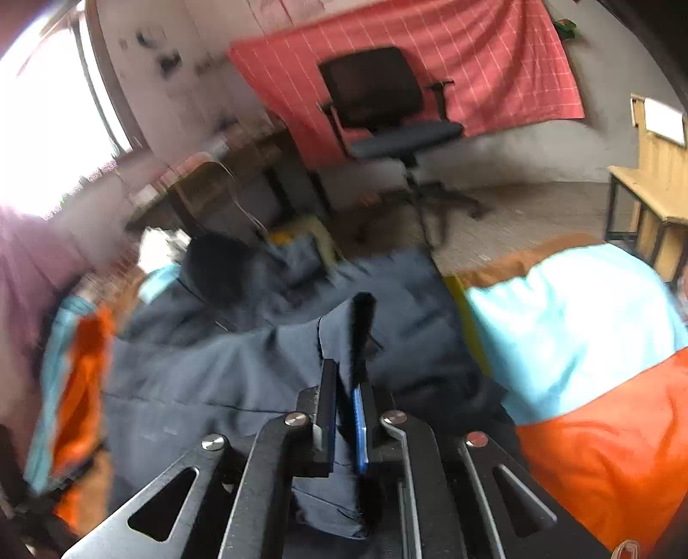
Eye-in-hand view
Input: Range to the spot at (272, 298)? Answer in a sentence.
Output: The camera sees the spot at (272, 298) at a depth of 36.0 centimetres.
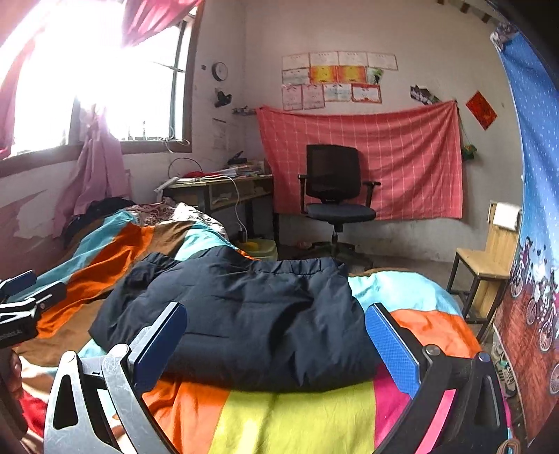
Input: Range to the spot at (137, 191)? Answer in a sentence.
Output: The camera sees the spot at (137, 191) at a depth of 99.7 centimetres.
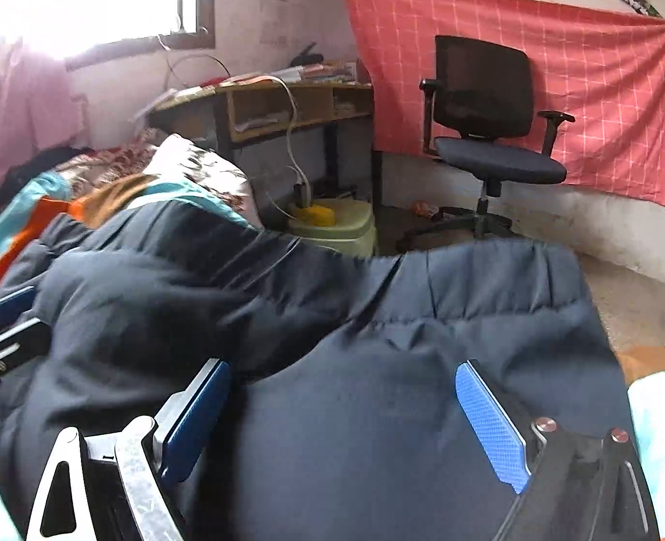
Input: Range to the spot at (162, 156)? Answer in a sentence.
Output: The camera sees the spot at (162, 156) at a depth of 56.5 centimetres.
